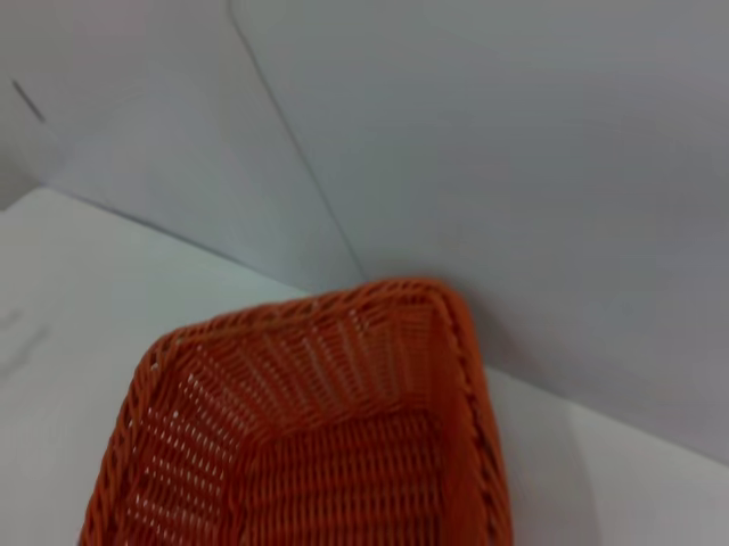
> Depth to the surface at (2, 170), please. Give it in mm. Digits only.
840
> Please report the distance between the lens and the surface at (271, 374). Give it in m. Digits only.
0.425
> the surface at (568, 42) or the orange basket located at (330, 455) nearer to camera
surface at (568, 42)
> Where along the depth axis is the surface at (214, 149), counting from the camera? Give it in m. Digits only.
0.446
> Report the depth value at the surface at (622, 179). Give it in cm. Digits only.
24.8
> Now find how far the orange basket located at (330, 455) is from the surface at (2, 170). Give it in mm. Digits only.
633
